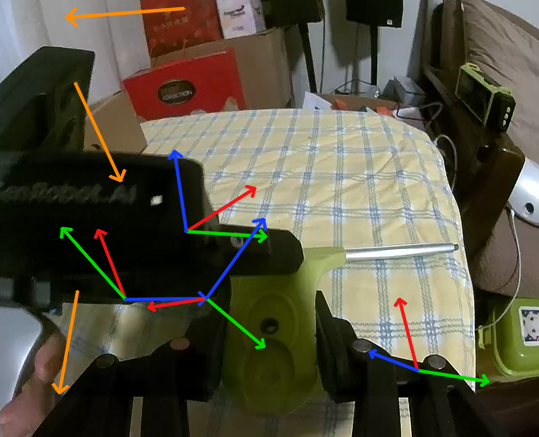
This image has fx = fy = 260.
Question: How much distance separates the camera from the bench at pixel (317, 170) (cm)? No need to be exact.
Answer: 24 centimeters.

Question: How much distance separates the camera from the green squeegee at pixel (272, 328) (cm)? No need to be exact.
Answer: 9 centimeters.

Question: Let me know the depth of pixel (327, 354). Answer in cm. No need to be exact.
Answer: 8 centimeters.

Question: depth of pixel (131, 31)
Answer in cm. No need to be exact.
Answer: 52 centimeters.

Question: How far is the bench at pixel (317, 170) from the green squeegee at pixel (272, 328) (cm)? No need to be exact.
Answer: 17 centimeters.

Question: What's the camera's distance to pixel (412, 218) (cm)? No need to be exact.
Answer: 18 centimeters.

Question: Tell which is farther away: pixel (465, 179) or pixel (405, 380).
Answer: Pixel (465, 179).

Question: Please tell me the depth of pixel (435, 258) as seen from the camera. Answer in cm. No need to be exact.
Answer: 15 centimeters.

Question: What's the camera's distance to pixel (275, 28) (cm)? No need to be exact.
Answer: 60 centimeters.

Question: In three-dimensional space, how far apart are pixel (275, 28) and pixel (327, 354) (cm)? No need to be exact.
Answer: 80 centimeters.

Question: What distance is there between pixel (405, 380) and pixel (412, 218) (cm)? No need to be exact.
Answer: 15 centimeters.

